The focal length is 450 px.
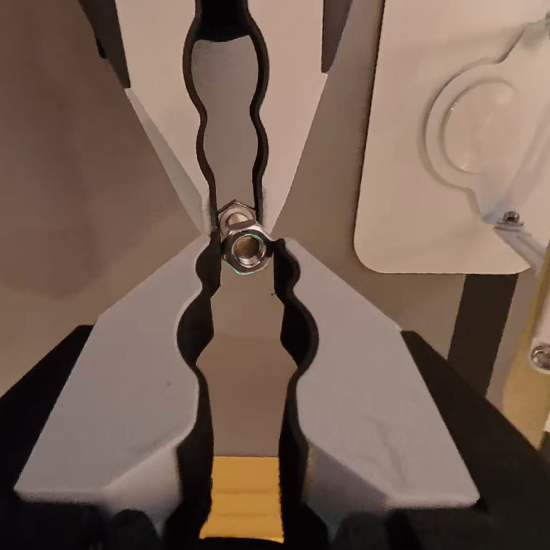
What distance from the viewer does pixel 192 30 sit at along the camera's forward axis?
14.3 cm

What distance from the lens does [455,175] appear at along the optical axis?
350 millimetres

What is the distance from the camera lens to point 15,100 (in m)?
0.288

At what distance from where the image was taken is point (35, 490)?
6.0 cm

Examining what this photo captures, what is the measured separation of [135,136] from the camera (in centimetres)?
30.9

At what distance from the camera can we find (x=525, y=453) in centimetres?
7.2

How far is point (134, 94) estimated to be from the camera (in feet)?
0.483
